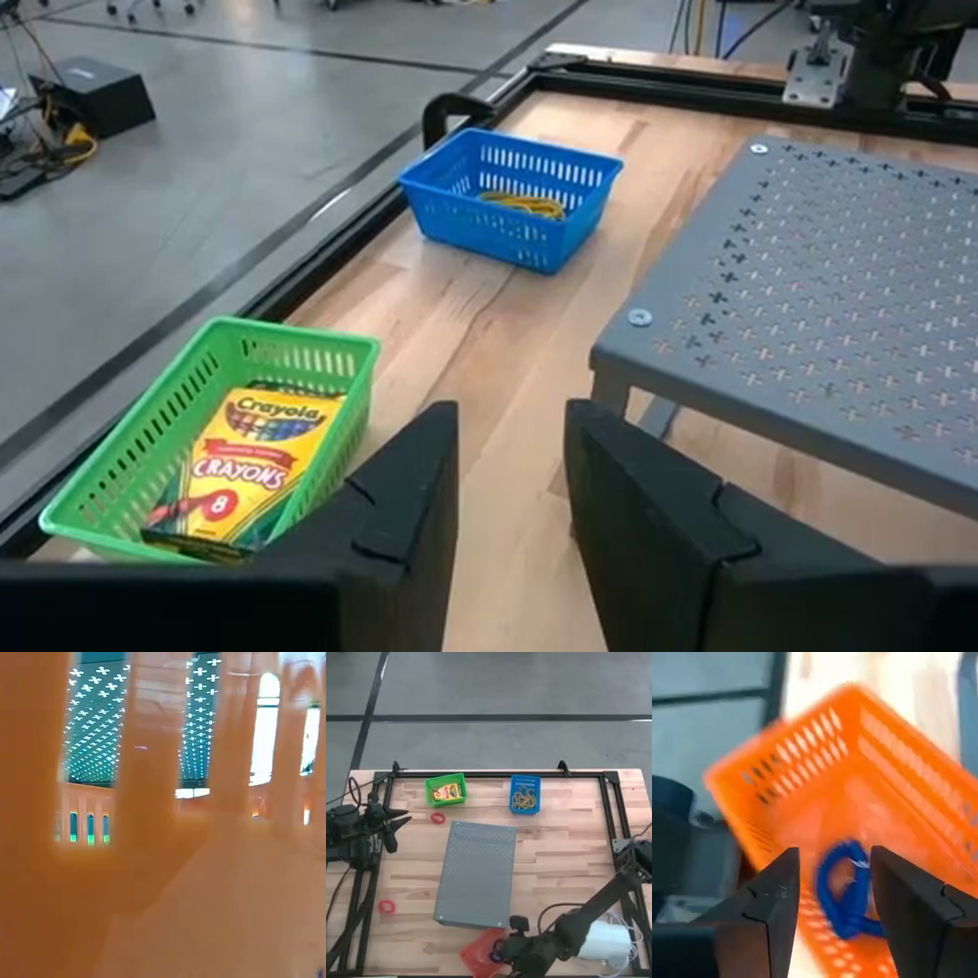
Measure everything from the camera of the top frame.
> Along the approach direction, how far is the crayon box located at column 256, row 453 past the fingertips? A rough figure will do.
Something like 20cm.
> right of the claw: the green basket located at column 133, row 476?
No.
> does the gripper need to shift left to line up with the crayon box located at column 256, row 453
Yes.
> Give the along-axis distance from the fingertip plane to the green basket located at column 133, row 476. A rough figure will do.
Around 19cm forward.
